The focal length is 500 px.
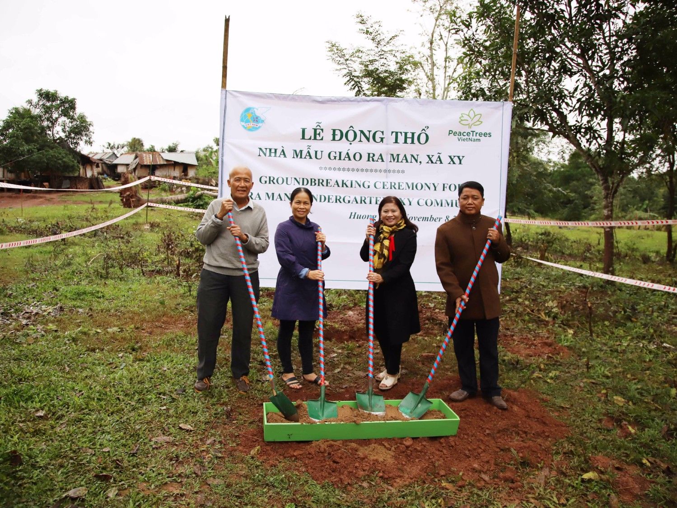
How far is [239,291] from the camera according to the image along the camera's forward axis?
4094 mm

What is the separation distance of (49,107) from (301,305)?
34.3m

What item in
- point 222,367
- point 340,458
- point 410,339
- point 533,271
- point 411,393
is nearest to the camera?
point 340,458

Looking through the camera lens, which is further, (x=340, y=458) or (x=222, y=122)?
(x=222, y=122)

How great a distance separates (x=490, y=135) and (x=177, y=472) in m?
4.32

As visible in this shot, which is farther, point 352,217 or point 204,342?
point 352,217

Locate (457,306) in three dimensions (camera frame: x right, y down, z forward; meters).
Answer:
(0.94, 0.41, 3.92)

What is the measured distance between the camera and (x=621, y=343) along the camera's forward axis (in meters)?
5.68

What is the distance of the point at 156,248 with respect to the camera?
995 centimetres

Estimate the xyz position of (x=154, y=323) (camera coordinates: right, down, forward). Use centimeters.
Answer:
(-219, 83, 595)

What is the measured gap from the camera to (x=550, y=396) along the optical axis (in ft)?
14.4

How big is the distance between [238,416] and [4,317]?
369 cm

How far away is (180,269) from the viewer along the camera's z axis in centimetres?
847

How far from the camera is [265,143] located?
5.15 metres

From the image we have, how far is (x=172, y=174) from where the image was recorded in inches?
1591

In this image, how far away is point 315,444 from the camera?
11.0ft

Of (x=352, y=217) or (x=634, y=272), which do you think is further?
(x=634, y=272)

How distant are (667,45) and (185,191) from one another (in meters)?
16.1

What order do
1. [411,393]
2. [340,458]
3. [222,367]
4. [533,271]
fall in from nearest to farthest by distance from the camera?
[340,458] → [411,393] → [222,367] → [533,271]

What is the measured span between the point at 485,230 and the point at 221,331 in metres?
3.27

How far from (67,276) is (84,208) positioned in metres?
9.14

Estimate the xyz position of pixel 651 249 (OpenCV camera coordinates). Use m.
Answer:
(8.42, -0.13, 13.43)

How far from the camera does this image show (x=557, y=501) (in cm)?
296
